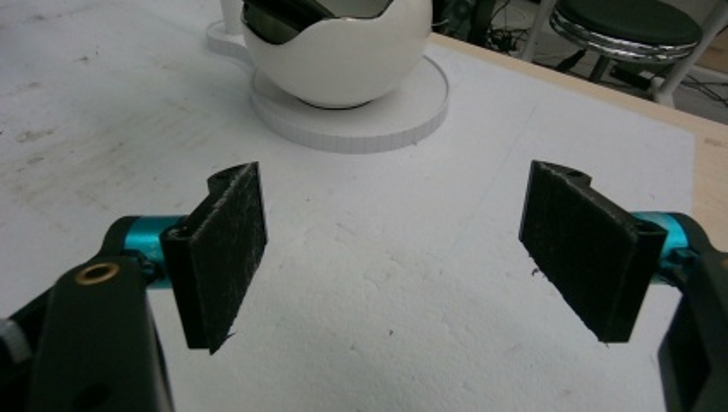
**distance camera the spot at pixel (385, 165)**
0.260 metres

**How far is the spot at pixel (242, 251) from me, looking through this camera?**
0.096 metres

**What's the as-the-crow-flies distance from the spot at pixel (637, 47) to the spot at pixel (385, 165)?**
0.847 metres

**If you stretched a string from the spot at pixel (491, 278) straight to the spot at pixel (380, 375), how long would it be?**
0.080 metres

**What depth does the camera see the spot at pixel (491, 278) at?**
0.201 metres

